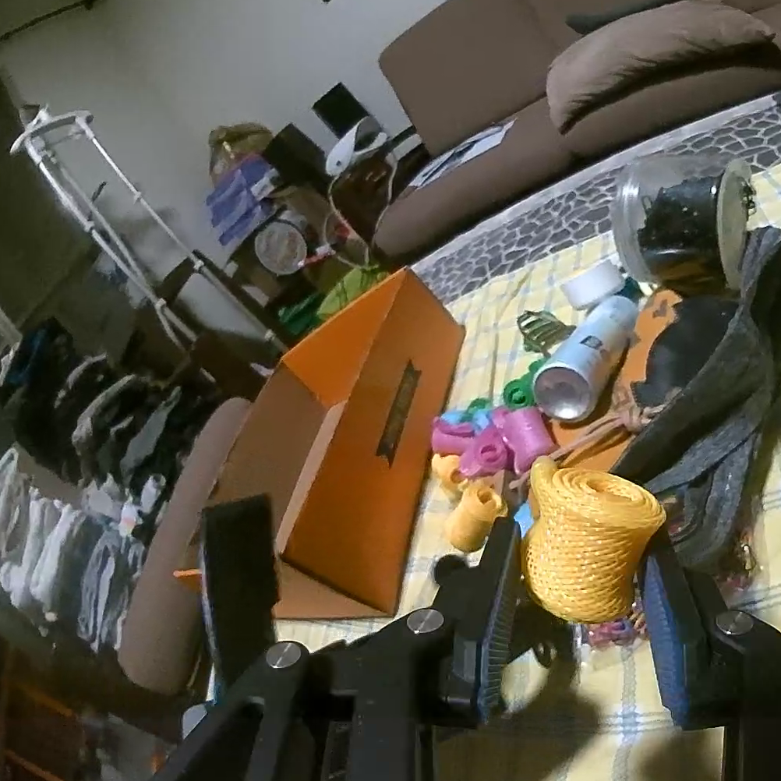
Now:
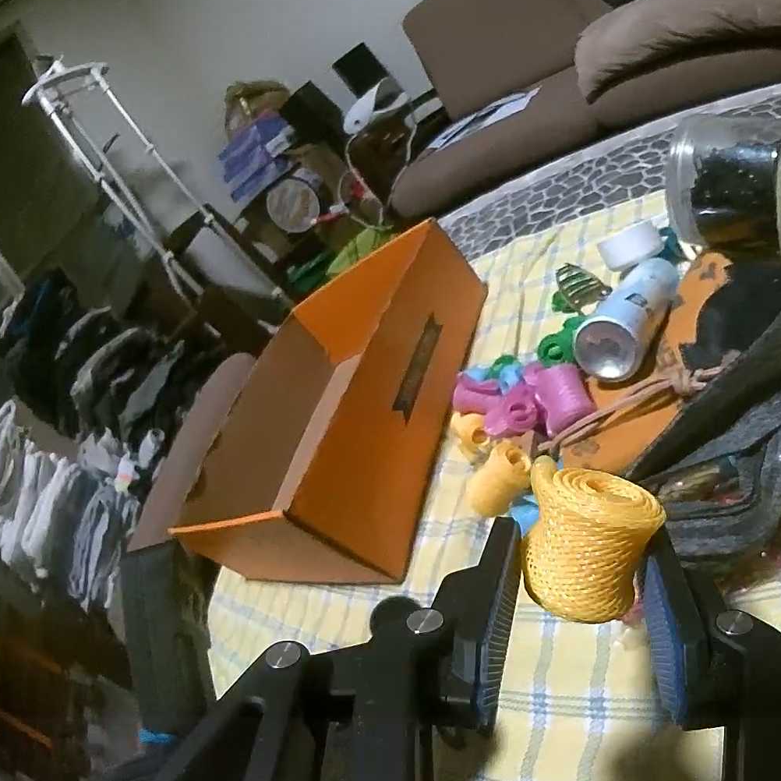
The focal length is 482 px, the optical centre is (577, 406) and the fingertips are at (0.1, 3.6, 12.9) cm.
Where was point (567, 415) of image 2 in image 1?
[531, 455]
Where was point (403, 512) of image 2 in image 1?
[391, 551]
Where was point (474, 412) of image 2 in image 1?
[451, 454]
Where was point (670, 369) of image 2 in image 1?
[623, 408]
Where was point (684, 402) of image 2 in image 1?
[634, 439]
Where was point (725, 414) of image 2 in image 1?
[671, 448]
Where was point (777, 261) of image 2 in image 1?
[725, 294]
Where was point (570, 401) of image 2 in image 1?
[533, 441]
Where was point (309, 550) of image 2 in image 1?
[306, 590]
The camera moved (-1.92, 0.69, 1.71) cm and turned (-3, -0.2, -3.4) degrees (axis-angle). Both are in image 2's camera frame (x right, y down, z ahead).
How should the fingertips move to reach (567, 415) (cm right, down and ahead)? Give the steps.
Same point in image 1: (531, 455)
Lens distortion: small
Without the rotation = (531, 455) rotated by (3, 0.2, 3.4) degrees = (531, 427)
Parallax in x = 531 − 567 = -36 px
Pixels from centre = 531 − 577 = -46 px
Depth = (focal length × move right − pixels from centre × move ahead) ÷ parallax = (482 × (-1.92) − (-46) × 1.71) ÷ (-36) = (-925.44 − (-78.66)) ÷ (-36) = -846.78 ÷ (-36) = 23.5 cm
Right of the camera = (x − centre x) × depth ÷ focal length = (567 − 577) × 23.5 ÷ 482 = -0.5 cm
Down from the camera = (y − centre y) × depth ÷ focal length = (415 − 406) × 23.5 ÷ 482 = 0.4 cm
From the fingertips = (right, down, depth) − fingertips = (-0.5, 0.4, 23.5) − (0.1, 3.6, 12.9) = (-0.6, -3.2, 10.6) cm
Between the fingers? no
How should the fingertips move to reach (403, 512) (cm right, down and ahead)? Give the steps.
Same point in image 1: (391, 551)
Lens distortion: too large to triangulate
Estimated depth ≈ 28.5 cm
Right of the camera ≈ -11.0 cm
Down from the camera ≈ 6.7 cm
From the fingertips = (right, down, depth) − fingertips = (-11.0, 6.7, 28.5) − (0.1, 3.6, 12.9) = (-11.1, 3.1, 15.6) cm
Between the fingers? no
